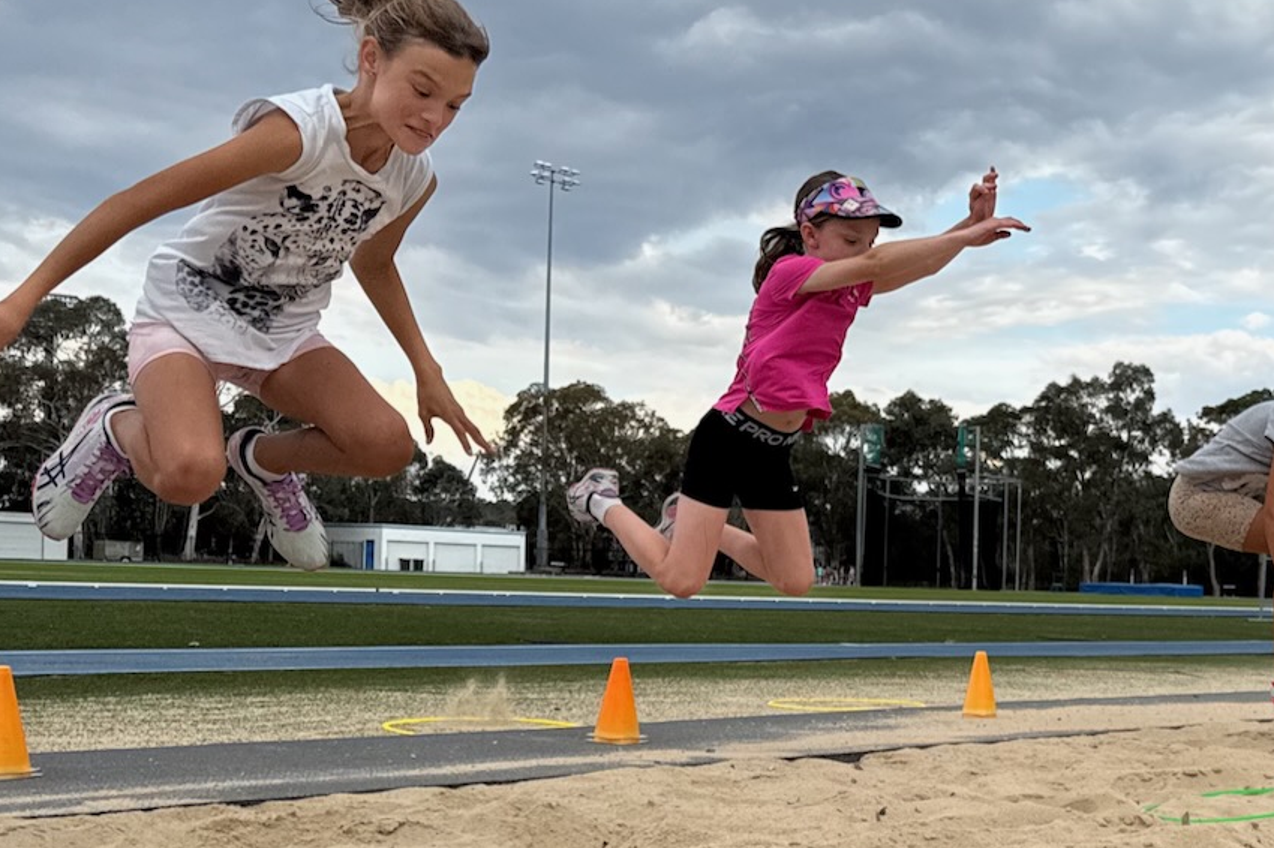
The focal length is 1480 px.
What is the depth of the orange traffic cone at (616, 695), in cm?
593.8
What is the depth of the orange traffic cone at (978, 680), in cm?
730.5
